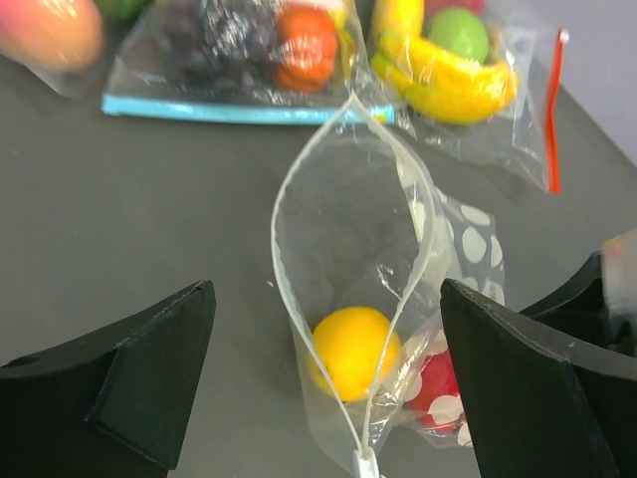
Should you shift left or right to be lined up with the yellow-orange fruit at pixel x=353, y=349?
Right
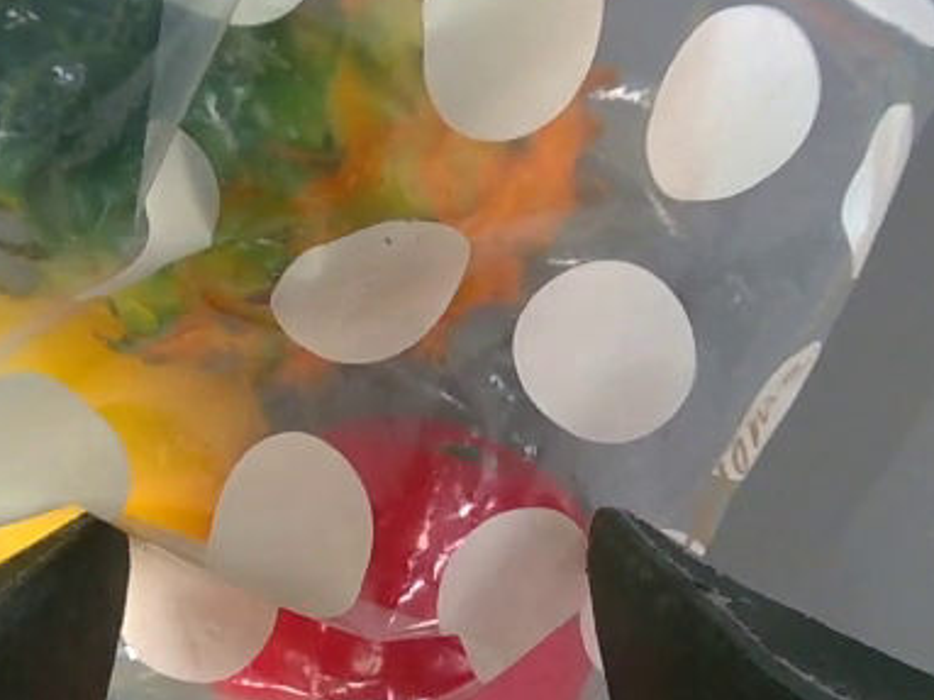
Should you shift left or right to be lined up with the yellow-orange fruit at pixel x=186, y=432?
Left
